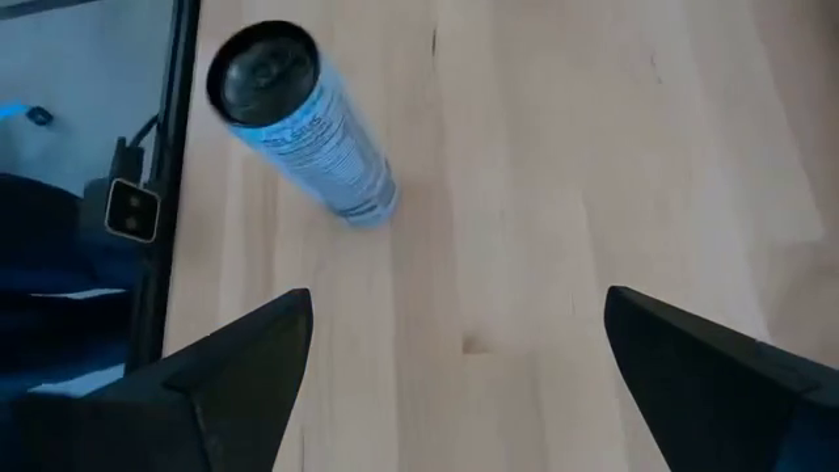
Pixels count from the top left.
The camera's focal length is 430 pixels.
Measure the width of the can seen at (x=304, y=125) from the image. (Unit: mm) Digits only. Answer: 46
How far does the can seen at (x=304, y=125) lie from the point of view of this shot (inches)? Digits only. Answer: 7.3
